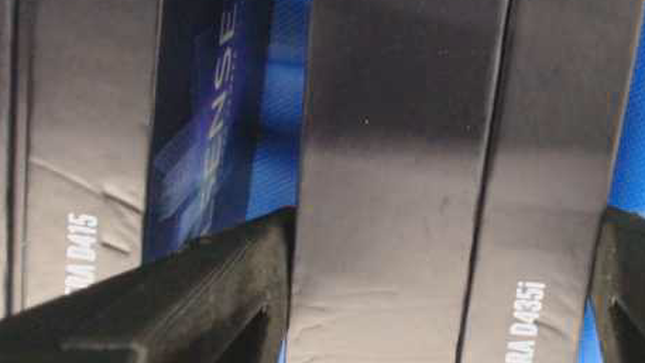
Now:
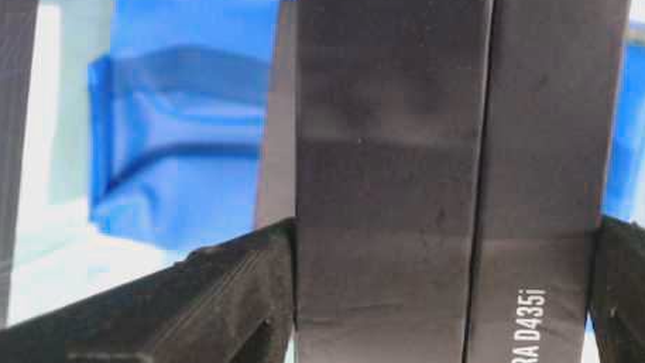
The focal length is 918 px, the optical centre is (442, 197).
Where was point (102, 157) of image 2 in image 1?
out of view
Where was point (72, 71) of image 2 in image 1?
out of view
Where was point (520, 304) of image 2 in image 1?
moved
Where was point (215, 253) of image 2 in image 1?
on the gripper
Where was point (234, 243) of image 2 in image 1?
on the gripper
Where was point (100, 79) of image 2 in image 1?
out of view
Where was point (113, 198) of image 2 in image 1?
out of view
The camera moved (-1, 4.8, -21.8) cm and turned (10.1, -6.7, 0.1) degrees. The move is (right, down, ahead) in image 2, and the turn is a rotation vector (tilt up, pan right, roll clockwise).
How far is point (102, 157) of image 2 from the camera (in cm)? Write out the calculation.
In image 1: out of view, so can't triangulate
Depth by eye ≈ 49.5 cm
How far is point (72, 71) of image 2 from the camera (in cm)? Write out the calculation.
In image 1: out of view, so can't triangulate
Depth by eye ≈ 48.6 cm
